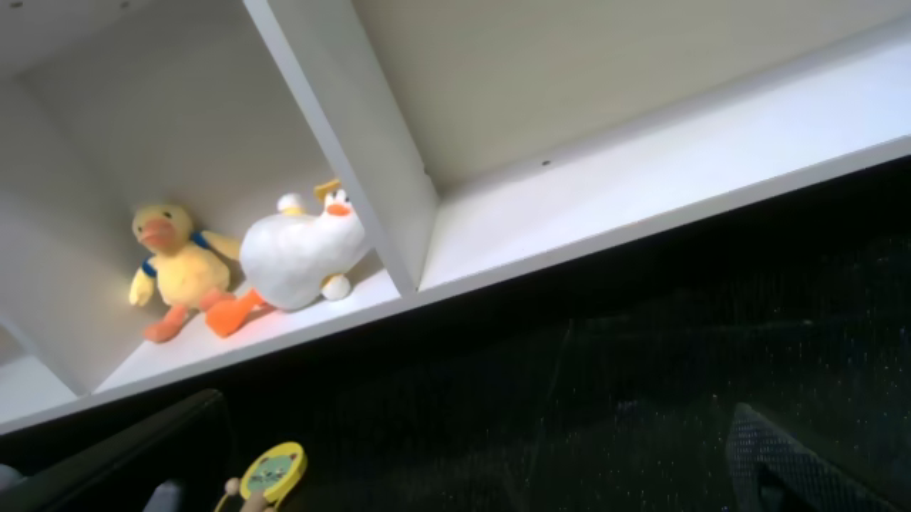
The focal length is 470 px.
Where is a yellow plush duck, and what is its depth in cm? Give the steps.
Pixel: (185, 265)
Endpoints: (182, 327), (186, 213)
Apparent span = √((186 - 182)² + (327 - 213)²) = 114 px
Physical span ≈ 11.1 cm
Distance = focal length × physical span / apparent span = 470 × 11.1 / 114 = 45.8 cm
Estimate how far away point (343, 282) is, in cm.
35.9
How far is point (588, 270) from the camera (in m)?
0.408
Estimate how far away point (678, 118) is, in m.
0.404
